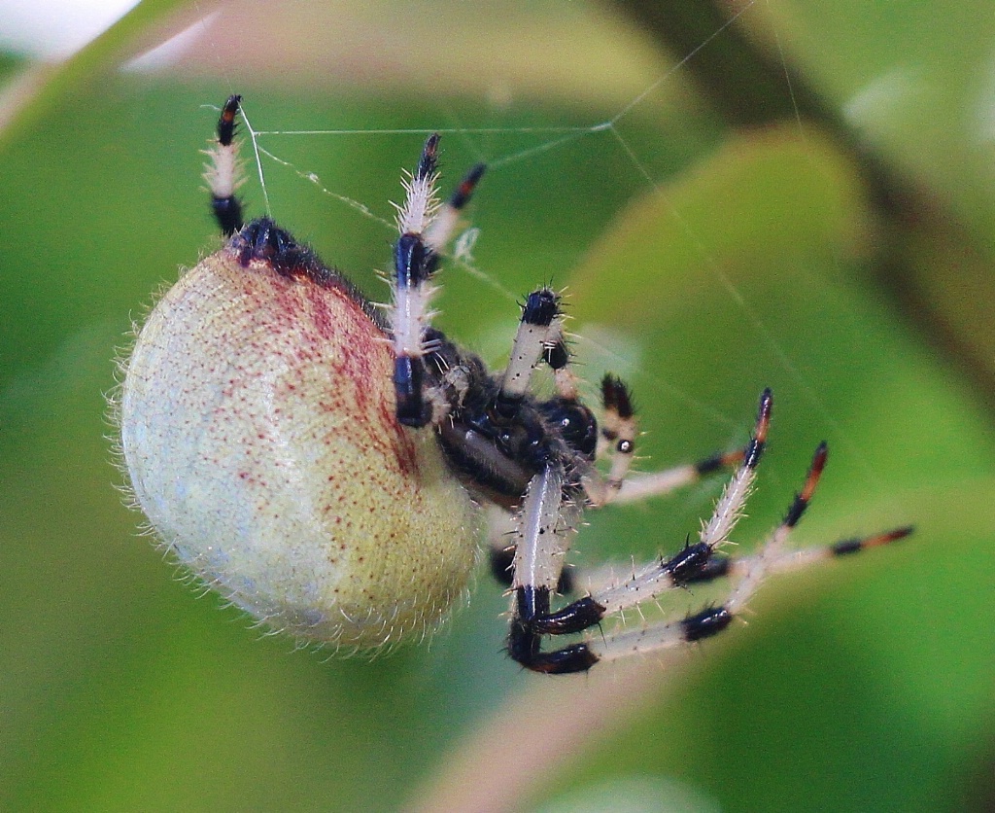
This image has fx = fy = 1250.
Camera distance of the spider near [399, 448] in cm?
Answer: 5 centimeters
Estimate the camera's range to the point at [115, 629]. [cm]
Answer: 6 centimeters
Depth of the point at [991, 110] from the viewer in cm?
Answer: 5 centimeters
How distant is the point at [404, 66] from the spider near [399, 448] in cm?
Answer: 2 centimeters
